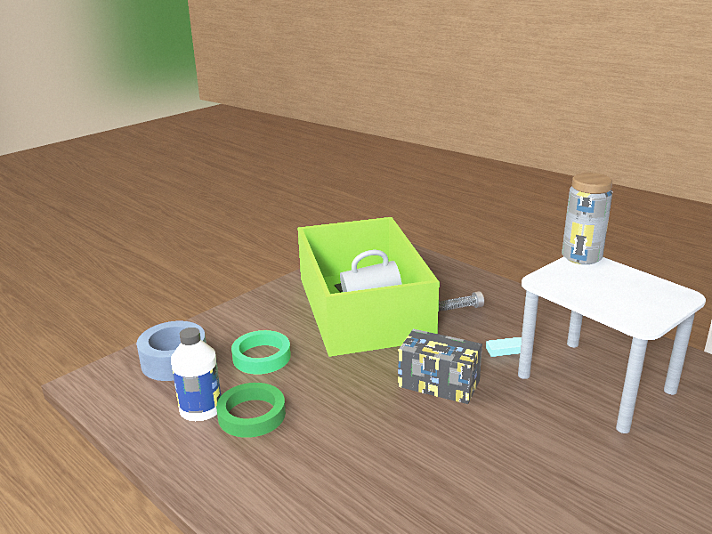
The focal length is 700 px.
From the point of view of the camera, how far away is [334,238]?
4.799 ft

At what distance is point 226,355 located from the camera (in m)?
1.246

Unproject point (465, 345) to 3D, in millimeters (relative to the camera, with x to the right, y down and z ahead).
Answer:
(174, 126, 1125)

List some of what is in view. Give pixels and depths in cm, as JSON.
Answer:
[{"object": "bottle", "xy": [195, 376], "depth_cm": 105.1}, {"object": "block", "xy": [504, 346], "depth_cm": 122.3}]

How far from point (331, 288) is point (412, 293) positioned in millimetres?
275

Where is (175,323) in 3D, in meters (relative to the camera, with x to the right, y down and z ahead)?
(-0.321, 0.101, 1.255)

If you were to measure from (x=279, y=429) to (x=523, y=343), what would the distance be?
413 mm

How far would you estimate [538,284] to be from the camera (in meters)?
1.090

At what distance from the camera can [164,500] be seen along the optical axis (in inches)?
37.12

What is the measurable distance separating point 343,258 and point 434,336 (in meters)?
0.396

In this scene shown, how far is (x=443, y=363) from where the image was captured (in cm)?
109.5

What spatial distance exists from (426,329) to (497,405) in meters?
0.210

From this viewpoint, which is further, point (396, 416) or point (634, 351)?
point (396, 416)

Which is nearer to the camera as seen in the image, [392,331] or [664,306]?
[664,306]

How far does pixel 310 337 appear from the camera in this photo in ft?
4.240

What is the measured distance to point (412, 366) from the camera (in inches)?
44.20

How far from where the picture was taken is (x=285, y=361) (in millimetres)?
1214

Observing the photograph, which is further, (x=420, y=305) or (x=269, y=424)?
(x=420, y=305)
